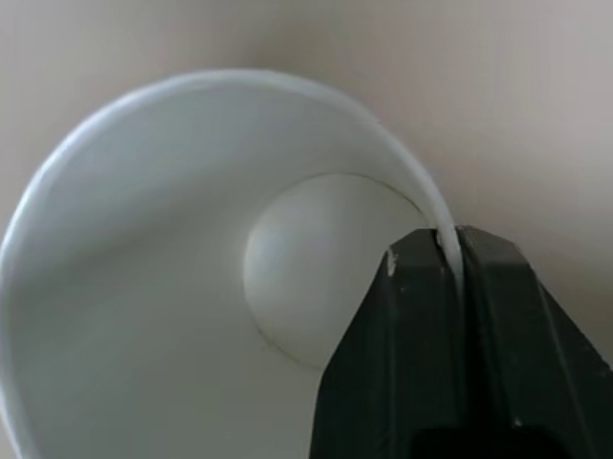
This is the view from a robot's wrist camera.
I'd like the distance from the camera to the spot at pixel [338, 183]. ~14.9 cm
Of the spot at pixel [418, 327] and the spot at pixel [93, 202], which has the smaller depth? The spot at pixel [418, 327]
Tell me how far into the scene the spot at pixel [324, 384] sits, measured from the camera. ~6.8 cm
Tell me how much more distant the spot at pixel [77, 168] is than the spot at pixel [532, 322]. ~2.4 cm
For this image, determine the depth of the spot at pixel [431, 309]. ~6.9 cm
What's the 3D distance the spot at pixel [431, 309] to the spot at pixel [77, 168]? ~5.4 cm
